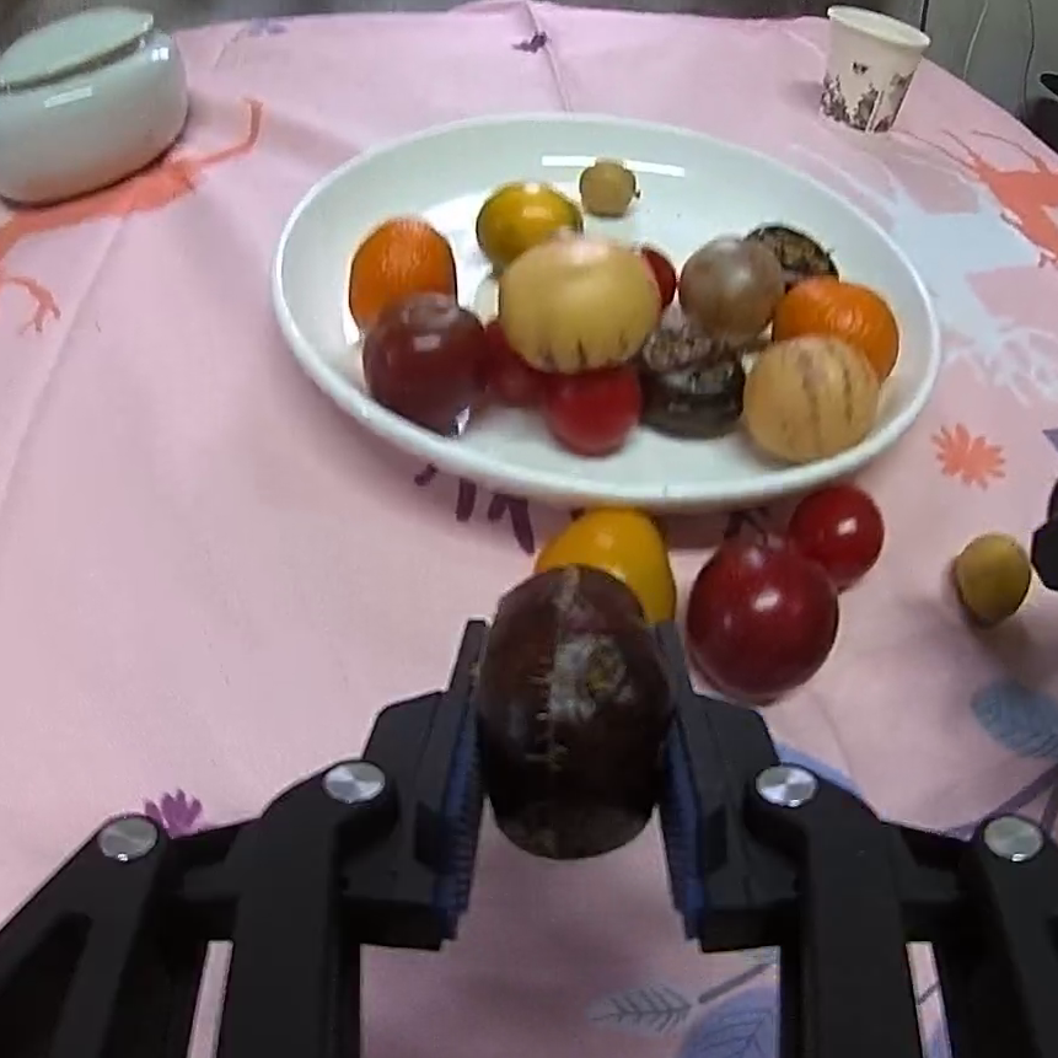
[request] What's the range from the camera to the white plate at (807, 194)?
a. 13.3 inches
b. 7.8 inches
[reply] a
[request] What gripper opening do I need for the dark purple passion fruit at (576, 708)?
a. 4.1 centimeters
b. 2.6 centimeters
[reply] b
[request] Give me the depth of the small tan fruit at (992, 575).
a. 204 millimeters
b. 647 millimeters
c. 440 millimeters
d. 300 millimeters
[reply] a
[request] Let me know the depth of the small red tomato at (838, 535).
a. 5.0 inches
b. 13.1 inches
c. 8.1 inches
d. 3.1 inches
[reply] c
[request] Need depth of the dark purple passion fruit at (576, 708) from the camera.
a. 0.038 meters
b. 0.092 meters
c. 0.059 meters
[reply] b
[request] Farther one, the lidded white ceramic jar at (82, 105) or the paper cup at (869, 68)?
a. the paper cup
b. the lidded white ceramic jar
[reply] a
